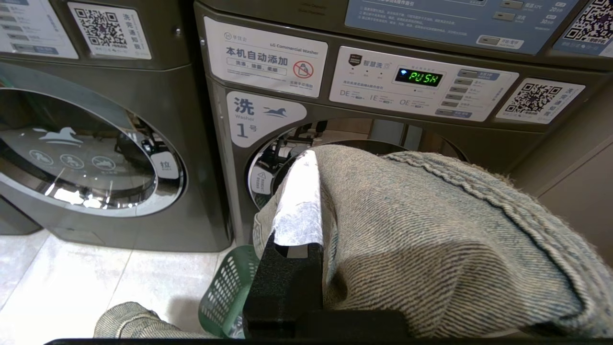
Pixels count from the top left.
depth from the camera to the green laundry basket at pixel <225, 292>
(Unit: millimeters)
999 mm, roughly.
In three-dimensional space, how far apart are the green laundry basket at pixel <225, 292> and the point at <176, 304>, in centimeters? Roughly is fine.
roughly 26 cm
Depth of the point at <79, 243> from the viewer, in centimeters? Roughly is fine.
120 cm or so.
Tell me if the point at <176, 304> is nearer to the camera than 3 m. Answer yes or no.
yes
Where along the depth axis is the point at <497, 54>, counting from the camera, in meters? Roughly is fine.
It's about 0.45 m away.
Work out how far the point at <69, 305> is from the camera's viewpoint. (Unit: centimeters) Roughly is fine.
Estimated at 108 cm.
